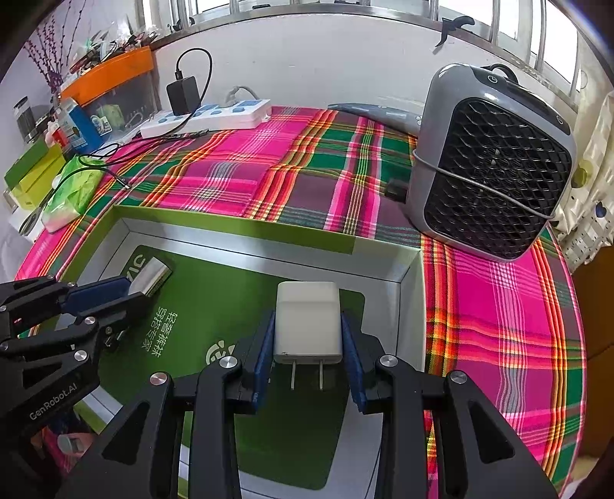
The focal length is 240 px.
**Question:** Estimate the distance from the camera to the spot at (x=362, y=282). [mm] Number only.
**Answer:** 143

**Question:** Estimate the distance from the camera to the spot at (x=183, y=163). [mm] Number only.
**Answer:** 240

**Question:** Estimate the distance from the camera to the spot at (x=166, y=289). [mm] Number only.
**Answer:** 142

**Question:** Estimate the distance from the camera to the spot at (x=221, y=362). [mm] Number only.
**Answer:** 77

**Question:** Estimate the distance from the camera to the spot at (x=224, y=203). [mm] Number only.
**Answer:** 195

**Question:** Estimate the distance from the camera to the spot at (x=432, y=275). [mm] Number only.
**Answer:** 145

